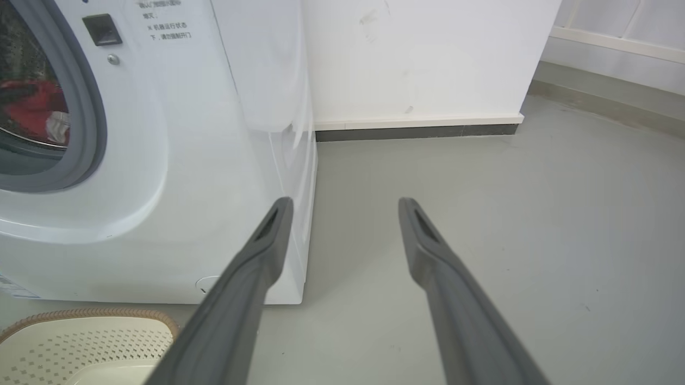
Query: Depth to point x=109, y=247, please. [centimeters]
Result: Roughly 36.4 centimeters.
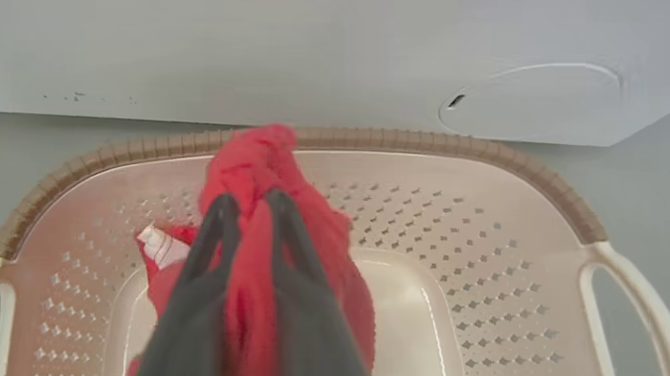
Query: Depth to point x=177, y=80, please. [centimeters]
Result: Roughly 31.3 centimeters.
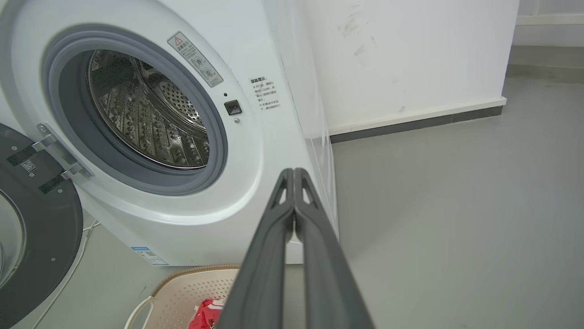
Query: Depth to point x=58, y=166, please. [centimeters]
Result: Roughly 45.7 centimeters.
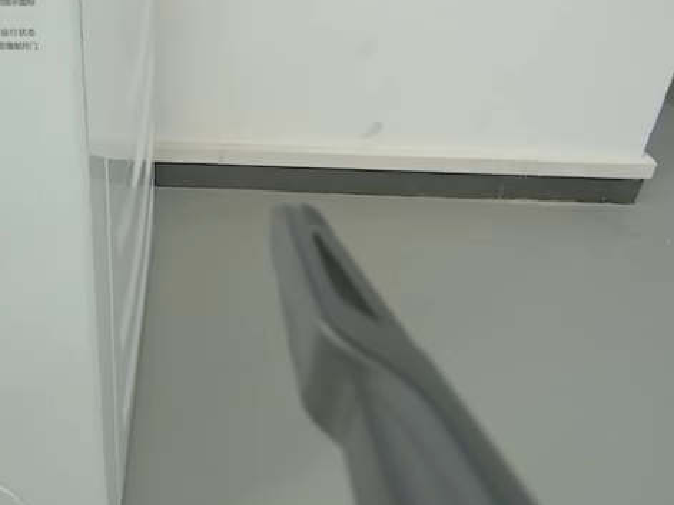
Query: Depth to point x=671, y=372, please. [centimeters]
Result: Roughly 90.4 centimeters.
